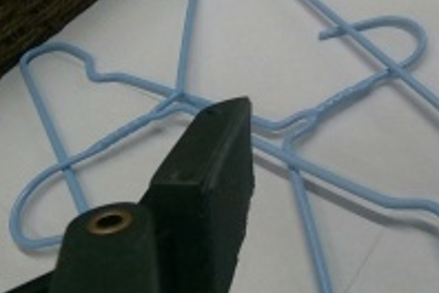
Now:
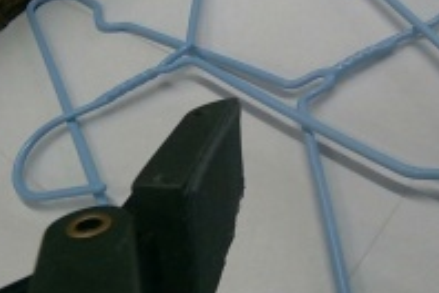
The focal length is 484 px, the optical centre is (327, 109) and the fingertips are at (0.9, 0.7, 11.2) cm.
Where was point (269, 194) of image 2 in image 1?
[259, 230]
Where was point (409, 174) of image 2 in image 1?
[389, 205]
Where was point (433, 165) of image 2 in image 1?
[412, 195]
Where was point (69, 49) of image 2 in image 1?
[62, 100]
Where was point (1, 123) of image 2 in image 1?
out of view
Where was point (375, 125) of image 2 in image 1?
[356, 161]
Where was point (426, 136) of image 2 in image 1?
[404, 169]
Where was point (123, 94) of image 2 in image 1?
[116, 141]
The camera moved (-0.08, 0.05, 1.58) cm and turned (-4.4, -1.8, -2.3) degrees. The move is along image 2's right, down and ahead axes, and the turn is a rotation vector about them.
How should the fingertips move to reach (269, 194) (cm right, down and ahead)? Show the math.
Same point in image 1: (259, 230)
Lens distortion: small
Without the rotation = (259, 230) rotated by (4.4, 1.8, 2.3) degrees = (271, 188)
Disparity in y = 188 − 194 = -6 px, too small to triangulate
Estimated depth ≈ 19.8 cm
Right of the camera = (x − centre x) × depth / focal length = (269 − 327) × 19.8 / 484 = -2.4 cm
Down from the camera = (y − centre y) × depth / focal length = (194 − 109) × 19.8 / 484 = 3.5 cm
Offset = (right, down, depth) − fingertips = (-2.4, 3.5, 19.8) − (0.9, 0.7, 11.2) = (-3.3, 2.8, 8.6) cm
Between the fingers? no
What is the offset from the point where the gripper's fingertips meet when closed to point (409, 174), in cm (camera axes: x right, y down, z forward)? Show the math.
Same point in image 1: (389, 205)
Lens distortion: small
Without the rotation = (389, 205) rotated by (4.4, 1.8, 2.3) degrees = (401, 170)
Disparity in x = 401 − 409 = -8 px, too small to triangulate
Estimated depth ≈ 18.9 cm
Right of the camera = (x − centre x) × depth / focal length = (409 − 327) × 18.9 / 484 = 3.2 cm
Down from the camera = (y − centre y) × depth / focal length = (174 − 109) × 18.9 / 484 = 2.5 cm
Offset = (right, down, depth) − fingertips = (3.2, 2.5, 18.9) − (0.9, 0.7, 11.2) = (2.3, 1.8, 7.7) cm
Between the fingers? no
